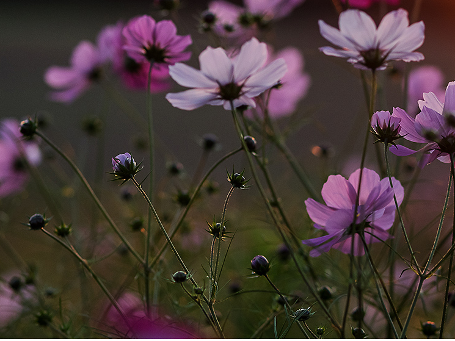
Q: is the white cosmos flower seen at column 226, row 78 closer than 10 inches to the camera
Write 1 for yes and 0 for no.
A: 0
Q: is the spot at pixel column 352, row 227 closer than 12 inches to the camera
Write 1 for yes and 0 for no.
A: 0
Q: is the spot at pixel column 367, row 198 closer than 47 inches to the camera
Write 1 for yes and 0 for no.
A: 1
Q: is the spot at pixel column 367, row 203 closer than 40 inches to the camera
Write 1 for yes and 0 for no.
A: 1
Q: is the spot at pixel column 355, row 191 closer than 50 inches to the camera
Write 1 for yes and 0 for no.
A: 1
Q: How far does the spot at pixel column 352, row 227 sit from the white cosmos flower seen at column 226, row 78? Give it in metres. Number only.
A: 0.118
